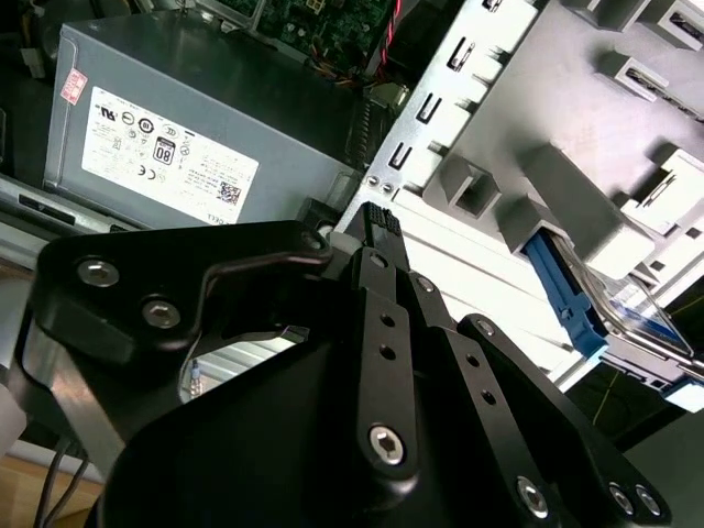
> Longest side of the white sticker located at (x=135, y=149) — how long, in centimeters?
7.7 cm
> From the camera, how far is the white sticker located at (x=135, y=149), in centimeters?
20.2 cm
